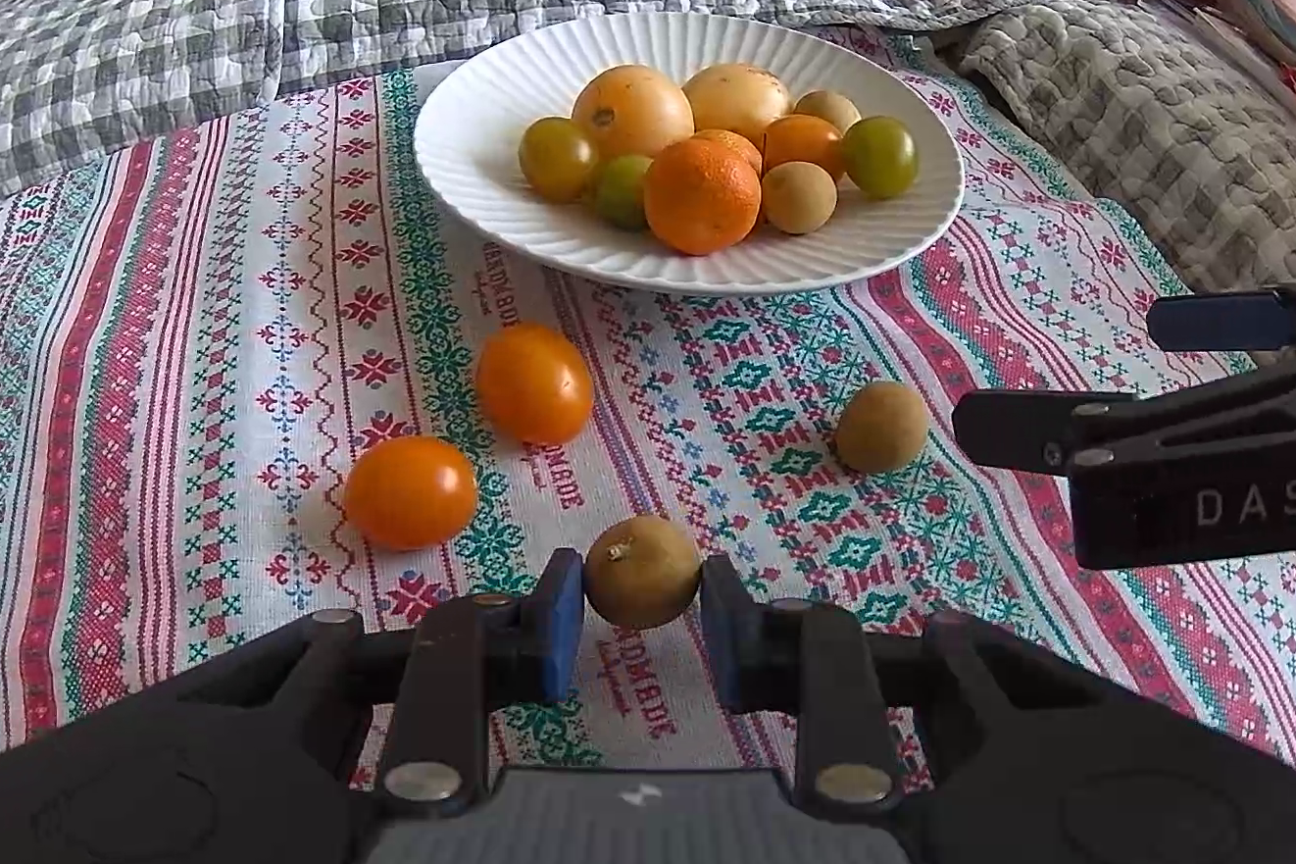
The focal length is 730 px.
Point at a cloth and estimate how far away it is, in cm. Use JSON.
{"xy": [173, 418], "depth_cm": 20.7}
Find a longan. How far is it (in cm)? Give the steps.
Position in the image: (643, 572)
Edge pixels: (643, 514), (643, 630)
Apparent size = 630 − 514 = 116 px
Real size ≈ 2.4 cm
Depth = focal length × real size / apparent size = 730 × 2.4 / 116 = 15.1 cm
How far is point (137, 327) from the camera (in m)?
0.233
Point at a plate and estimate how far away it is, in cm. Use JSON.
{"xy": [486, 192], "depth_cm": 24.2}
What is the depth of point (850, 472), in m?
0.213
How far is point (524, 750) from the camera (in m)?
0.159
